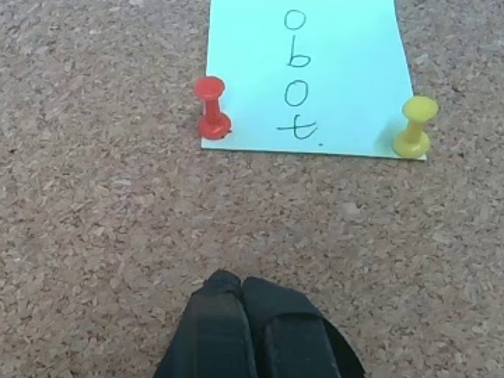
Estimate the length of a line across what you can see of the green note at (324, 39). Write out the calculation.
Real size ≈ 5.1 cm
Opposite edges: (209, 34), (402, 44)
Size in the image = √((402 − 209)² + (44 − 34)²) = 193 px
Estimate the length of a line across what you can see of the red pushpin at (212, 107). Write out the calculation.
Real size ≈ 1.5 cm
Opposite edges: (209, 75), (216, 139)
Size in the image = √((216 − 209)² + (139 − 75)²) = 64 px
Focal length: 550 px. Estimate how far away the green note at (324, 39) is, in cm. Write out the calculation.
Distance = focal length × real size ÷ size in the image = 550 × 5.1 ÷ 193 = 14.5 cm
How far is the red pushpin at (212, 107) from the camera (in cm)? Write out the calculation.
Distance = focal length × real size ÷ size in the image = 550 × 1.5 ÷ 64 = 12.9 cm
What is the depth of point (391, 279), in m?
0.110
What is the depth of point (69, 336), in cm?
10.3
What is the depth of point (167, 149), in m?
0.127
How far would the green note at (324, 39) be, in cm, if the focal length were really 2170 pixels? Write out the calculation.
Distance = focal length × real size ÷ size in the image = 2170 × 5.1 ÷ 193 = 57.3 cm
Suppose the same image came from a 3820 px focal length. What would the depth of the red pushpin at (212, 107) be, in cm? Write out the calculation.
Distance = focal length × real size ÷ size in the image = 3820 × 1.5 ÷ 64 = 89.5 cm
